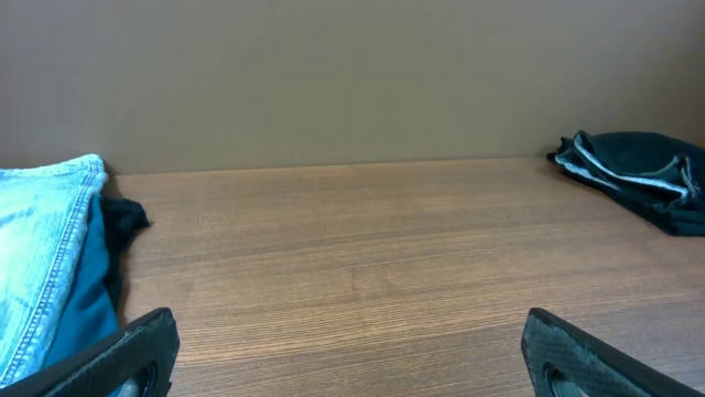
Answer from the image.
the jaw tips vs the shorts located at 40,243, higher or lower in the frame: lower
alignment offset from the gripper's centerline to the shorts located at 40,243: 286 millimeters to the left, 106 millimeters down
